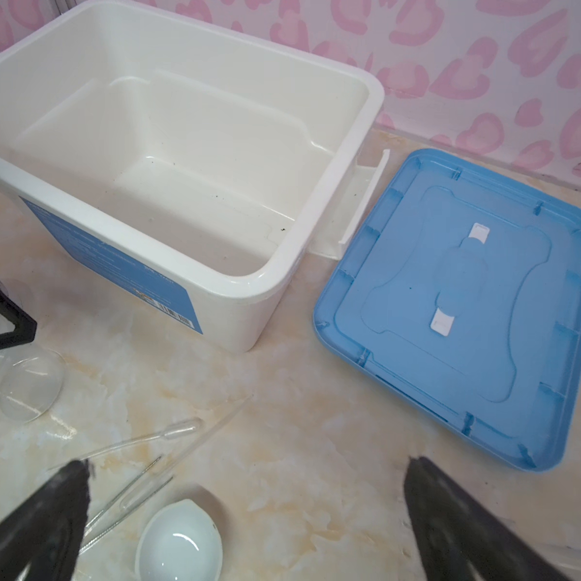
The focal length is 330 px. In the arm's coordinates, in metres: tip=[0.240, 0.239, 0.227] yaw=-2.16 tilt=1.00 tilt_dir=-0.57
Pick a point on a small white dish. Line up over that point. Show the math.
Small white dish: at (178, 553)
Going straight down, the gripper lands at: (249, 491)
Offset right in the image: about -0.056 m
Offset up in the image: about -0.039 m
Image right, in the arm's axes = (cos(yaw), sin(yaw)) = (cos(-2.16), sin(-2.16)) = (-0.556, -0.831)
Image up, in the arm's axes = (-sin(yaw), cos(yaw)) = (0.831, -0.556)
Move = offset right * image right + offset up * image up = -0.056 * (-0.556, -0.831) + (-0.039) * (0.831, -0.556) = (-0.001, 0.068) m
Target = tip + move = (0.240, 0.239) + (-0.001, 0.068) = (0.239, 0.307) m
Distance to move = sqrt((-0.001)^2 + 0.068^2) = 0.068 m
Lined up before moving (within 0.02 m)? 0.068 >= 0.02, so no
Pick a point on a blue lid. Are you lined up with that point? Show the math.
Blue lid: at (456, 303)
Going straight down, the gripper lands at: (249, 491)
Offset right in the image: about 0.231 m
Offset up in the image: about 0.167 m
Image right, in the arm's axes = (cos(yaw), sin(yaw)) = (cos(-2.16), sin(-2.16)) = (-0.556, -0.831)
Image up, in the arm's axes = (-sin(yaw), cos(yaw)) = (0.831, -0.556)
Move = offset right * image right + offset up * image up = 0.231 * (-0.556, -0.831) + 0.167 * (0.831, -0.556) = (0.010, -0.285) m
Target = tip + move = (0.240, 0.239) + (0.010, -0.285) = (0.250, -0.046) m
Distance to move = sqrt(0.010^2 + (-0.285)^2) = 0.285 m
Lined up (within 0.02 m)? 0.285 >= 0.02, so no
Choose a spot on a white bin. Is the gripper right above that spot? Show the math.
White bin: at (172, 136)
Going straight down, the gripper lands at: (249, 491)
Offset right in the image: about -0.096 m
Offset up in the image: about 0.379 m
Image right, in the arm's axes = (cos(yaw), sin(yaw)) = (cos(-2.16), sin(-2.16)) = (-0.556, -0.831)
Image up, in the arm's axes = (-sin(yaw), cos(yaw)) = (0.831, -0.556)
Move = offset right * image right + offset up * image up = -0.096 * (-0.556, -0.831) + 0.379 * (0.831, -0.556) = (0.368, -0.131) m
Target = tip + move = (0.240, 0.239) + (0.368, -0.131) = (0.608, 0.108) m
Distance to move = sqrt(0.368^2 + (-0.131)^2) = 0.391 m
Lined up (within 0.02 m)? 0.391 >= 0.02, so no
